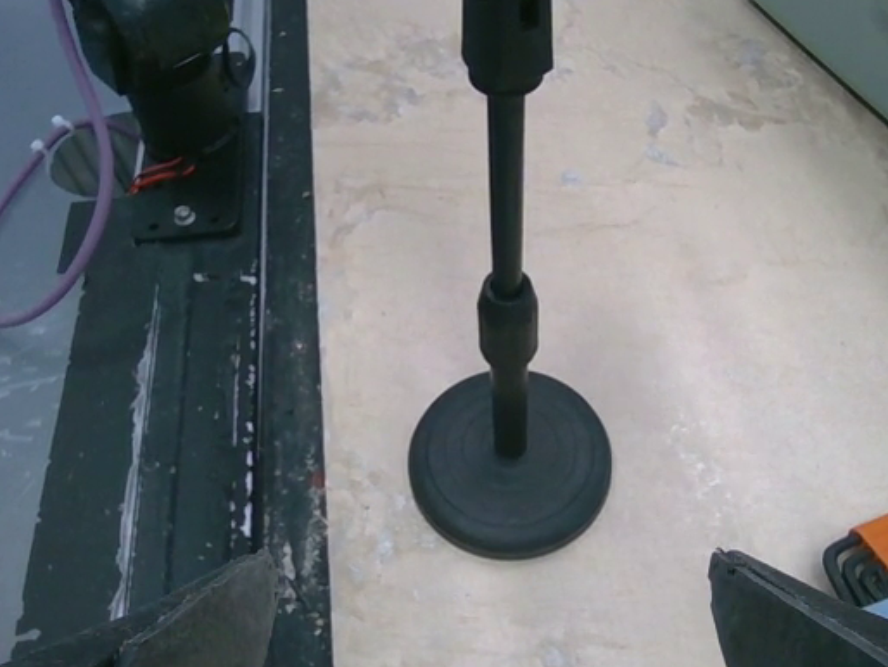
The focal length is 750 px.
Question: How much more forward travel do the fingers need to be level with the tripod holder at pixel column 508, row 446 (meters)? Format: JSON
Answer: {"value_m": 0.181}

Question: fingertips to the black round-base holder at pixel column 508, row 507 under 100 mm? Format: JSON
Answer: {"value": false}

